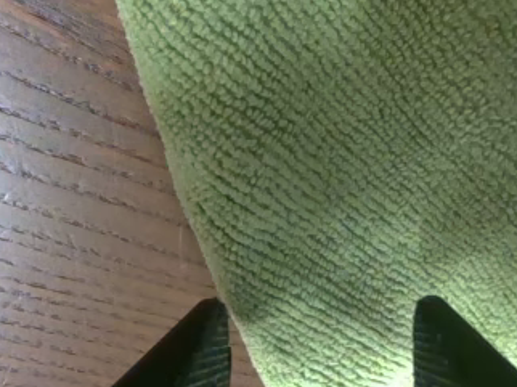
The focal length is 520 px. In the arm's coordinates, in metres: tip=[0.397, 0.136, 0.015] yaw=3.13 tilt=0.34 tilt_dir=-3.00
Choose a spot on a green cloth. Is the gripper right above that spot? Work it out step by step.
Green cloth: at (485, 57)
Where the gripper would land: (300, 309)
Error right in the image ≈ 0.034 m
Error up in the image ≈ 0.047 m
Image right, in the arm's axes = (cos(yaw), sin(yaw)) = (cos(3.13), sin(3.13)) = (-1.000, 0.012)
Image up, in the arm's axes = (-sin(yaw), cos(yaw)) = (-0.012, -1.000)
Move = error right · image right + error up · image up = 0.034 · (-1.000, 0.012) + 0.047 · (-0.012, -1.000) = (-0.035, -0.047) m
Goal = tip + move = (0.397, 0.136) + (-0.035, -0.047) = (0.362, 0.089) m
Length of the move = √((-0.035)² + (-0.047)²) = 0.059 m
Lined up (within 0.02 m)? 0.059 ≥ 0.02, so no
